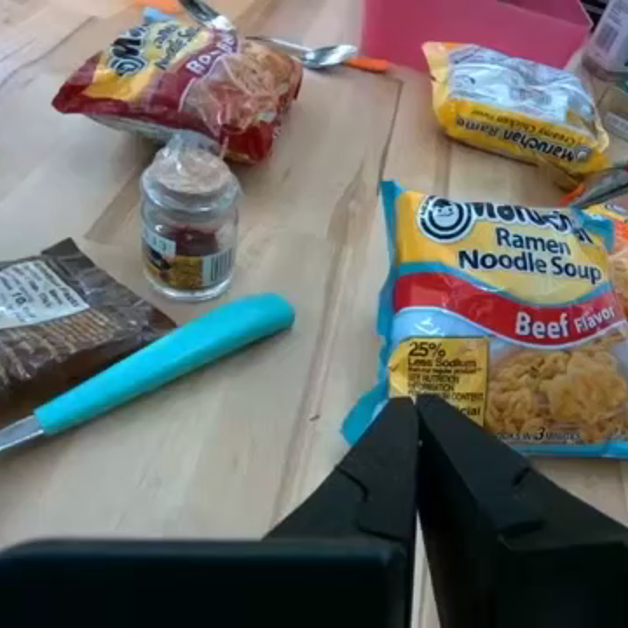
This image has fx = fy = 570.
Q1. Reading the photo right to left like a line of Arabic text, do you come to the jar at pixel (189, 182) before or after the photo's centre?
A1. after

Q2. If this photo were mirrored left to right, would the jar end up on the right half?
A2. yes

